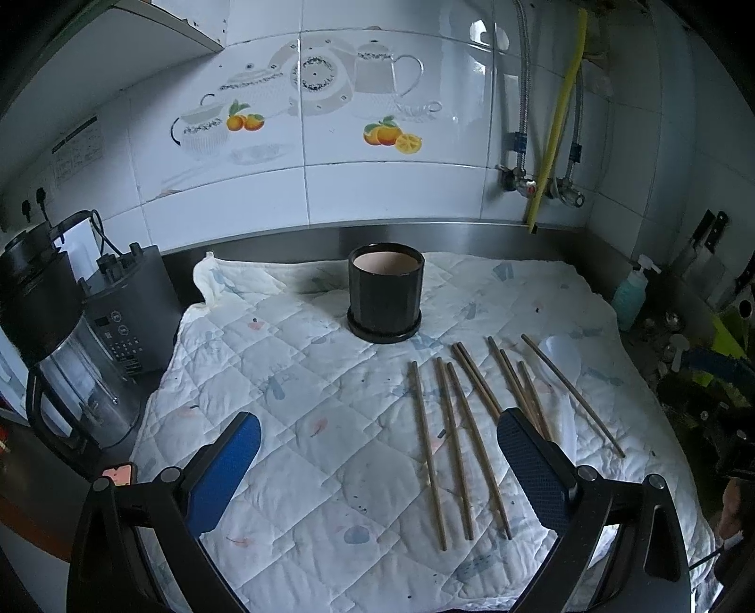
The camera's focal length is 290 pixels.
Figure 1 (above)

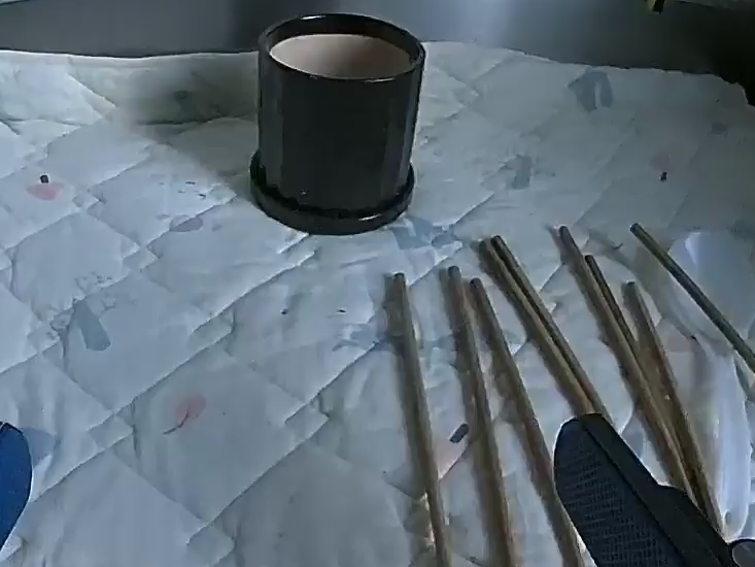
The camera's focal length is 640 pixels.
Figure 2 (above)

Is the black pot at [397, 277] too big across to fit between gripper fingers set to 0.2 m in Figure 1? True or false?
False.
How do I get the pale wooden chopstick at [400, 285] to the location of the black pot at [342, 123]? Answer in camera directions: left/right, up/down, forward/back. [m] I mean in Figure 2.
Left: 0.035 m, up: 0.094 m and back: 0.011 m.
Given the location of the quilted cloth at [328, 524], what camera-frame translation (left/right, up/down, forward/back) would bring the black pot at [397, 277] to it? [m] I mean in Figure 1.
Left: 0.069 m, down: 0.244 m and back: 0.131 m.
